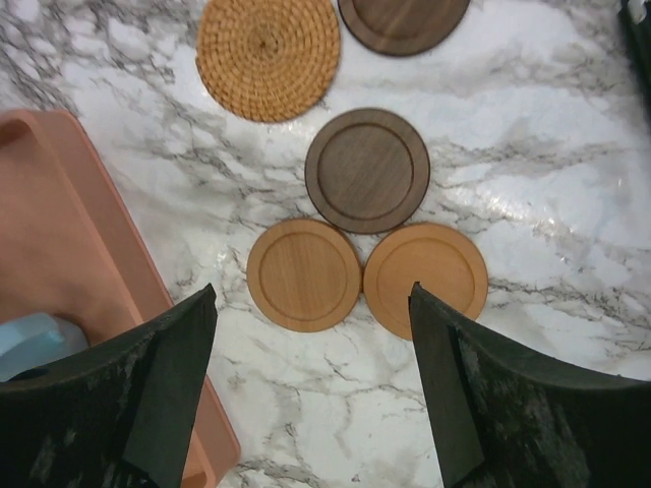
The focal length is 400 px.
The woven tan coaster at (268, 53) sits 28.6 centimetres from the camera.
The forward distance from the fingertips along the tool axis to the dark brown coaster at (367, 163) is 14.9 centimetres.
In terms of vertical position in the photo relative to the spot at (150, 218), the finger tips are further down.
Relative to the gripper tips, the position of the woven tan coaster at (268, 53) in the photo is higher.
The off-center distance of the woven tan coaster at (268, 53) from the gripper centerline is 3.6 centimetres to the left.
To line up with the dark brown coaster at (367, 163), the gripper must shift right.
